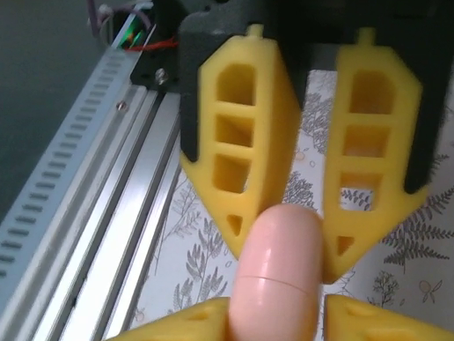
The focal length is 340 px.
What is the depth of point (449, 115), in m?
0.329
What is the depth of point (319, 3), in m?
0.101
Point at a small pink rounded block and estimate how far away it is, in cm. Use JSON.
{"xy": [274, 312], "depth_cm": 7.4}
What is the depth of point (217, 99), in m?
0.090
